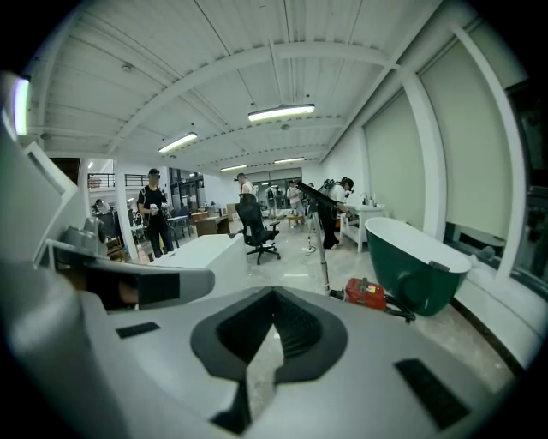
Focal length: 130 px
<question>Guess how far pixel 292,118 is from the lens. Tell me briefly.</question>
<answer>It's 8.7 feet away.</answer>
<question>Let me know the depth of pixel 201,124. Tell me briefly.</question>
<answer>Its depth is about 7.6 feet.</answer>
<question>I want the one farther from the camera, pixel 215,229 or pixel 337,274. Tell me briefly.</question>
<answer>Pixel 215,229 is the farther one.</answer>
